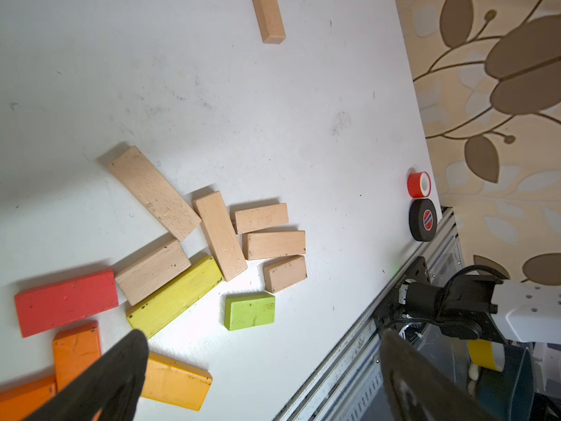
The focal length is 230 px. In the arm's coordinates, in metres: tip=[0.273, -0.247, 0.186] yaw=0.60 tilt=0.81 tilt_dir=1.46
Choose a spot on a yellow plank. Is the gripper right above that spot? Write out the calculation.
Yellow plank: pixel (177, 294)
Going straight down, the gripper lands at: (171, 283)
Gap right in the picture ≈ 0.006 m
Gap up in the picture ≈ -0.010 m
Picture right, in the arm's axes = (cos(yaw), sin(yaw)) = (cos(0.60), sin(0.60)) = (0.825, 0.565)
Picture up, in the arm's axes = (-sin(yaw), cos(yaw)) = (-0.565, 0.825)
Move = gap right × picture right + gap up × picture up = 0.006 × (0.825, 0.565) + (-0.010) × (-0.565, 0.825) = (0.011, -0.005) m
Goal = tip + move = (0.273, -0.247) + (0.011, -0.005) = (0.284, -0.252) m
Distance to move = √(0.011² + (-0.005)²) = 0.012 m
Lined up (within 0.02 m)? 0.012 < 0.02, so yes
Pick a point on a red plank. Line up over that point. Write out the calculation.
Red plank: pixel (65, 302)
Going straight down, the gripper lands at: (171, 283)
Gap right in the picture ≈ -0.077 m
Gap up in the picture ≈ -0.005 m
Picture right, in the arm's axes = (cos(yaw), sin(yaw)) = (cos(0.60), sin(0.60)) = (0.825, 0.565)
Picture up, in the arm's axes = (-sin(yaw), cos(yaw)) = (-0.565, 0.825)
Move = gap right × picture right + gap up × picture up = -0.077 × (0.825, 0.565) + (-0.005) × (-0.565, 0.825) = (-0.061, -0.048) m
Goal = tip + move = (0.273, -0.247) + (-0.061, -0.048) = (0.212, -0.295) m
Distance to move = √((-0.061)² + (-0.048)²) = 0.078 m
Lined up to begin with (within 0.02 m)? 0.078 ≥ 0.02, so no
